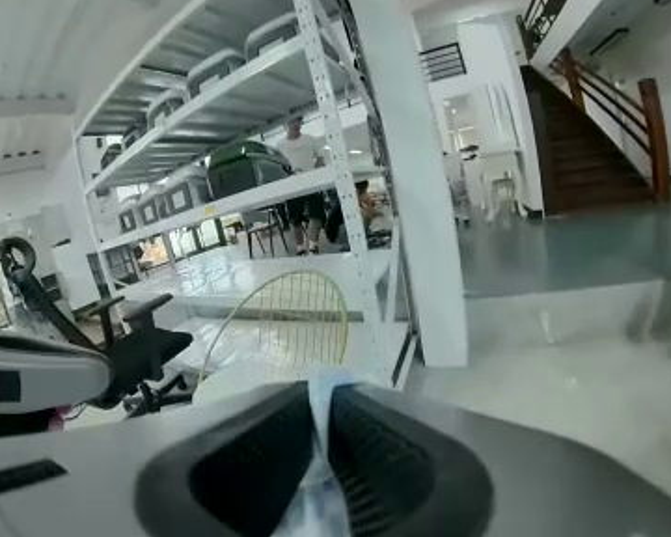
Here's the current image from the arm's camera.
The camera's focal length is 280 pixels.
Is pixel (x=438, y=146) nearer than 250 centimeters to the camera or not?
yep
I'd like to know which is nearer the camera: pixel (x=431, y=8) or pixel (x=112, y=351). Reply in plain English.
Should be pixel (x=112, y=351).
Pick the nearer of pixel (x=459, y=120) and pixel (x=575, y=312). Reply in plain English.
Looks like pixel (x=575, y=312).
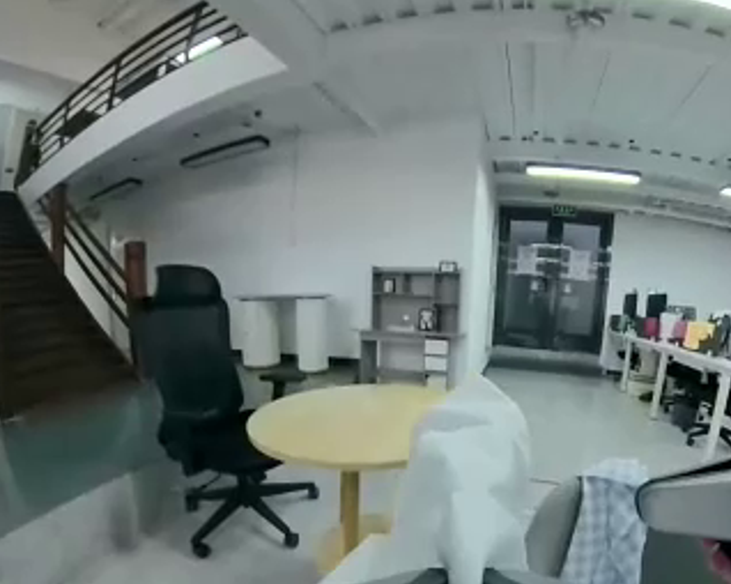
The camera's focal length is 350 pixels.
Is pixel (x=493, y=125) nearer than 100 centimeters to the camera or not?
nope
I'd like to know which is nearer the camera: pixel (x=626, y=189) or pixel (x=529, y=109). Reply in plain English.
Should be pixel (x=529, y=109).
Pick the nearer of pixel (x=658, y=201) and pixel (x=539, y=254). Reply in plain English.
Looks like pixel (x=658, y=201).
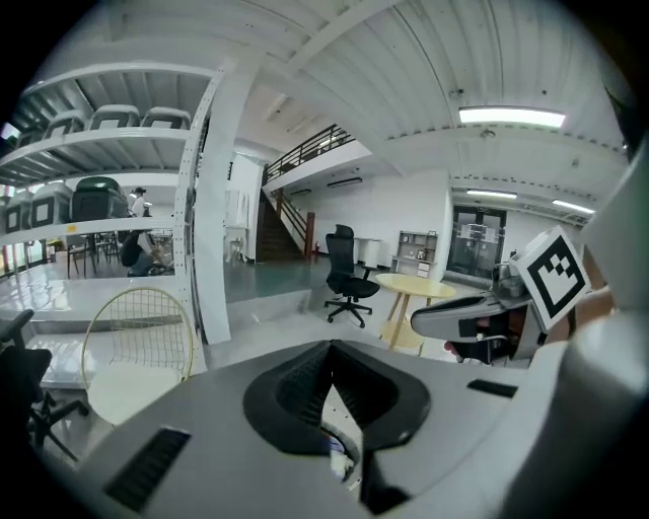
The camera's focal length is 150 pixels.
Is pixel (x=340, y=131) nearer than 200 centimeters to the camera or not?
nope
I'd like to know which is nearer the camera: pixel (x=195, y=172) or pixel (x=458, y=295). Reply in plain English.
Should be pixel (x=195, y=172).
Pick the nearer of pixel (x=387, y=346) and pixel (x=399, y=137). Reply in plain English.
Looks like pixel (x=387, y=346).
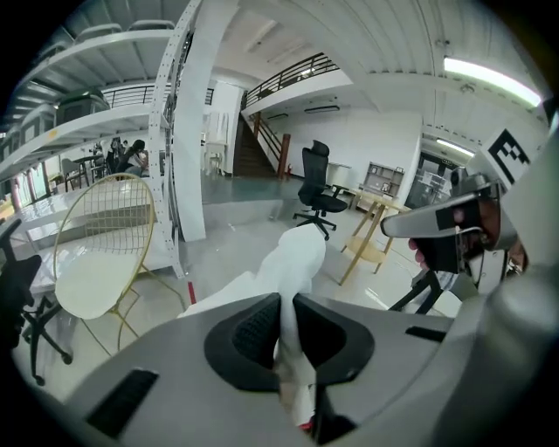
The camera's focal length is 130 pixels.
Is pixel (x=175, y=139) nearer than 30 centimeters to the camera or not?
nope
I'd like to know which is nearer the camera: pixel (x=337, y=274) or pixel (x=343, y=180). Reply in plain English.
Should be pixel (x=337, y=274).
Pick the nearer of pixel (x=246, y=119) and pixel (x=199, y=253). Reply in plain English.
Looks like pixel (x=199, y=253).
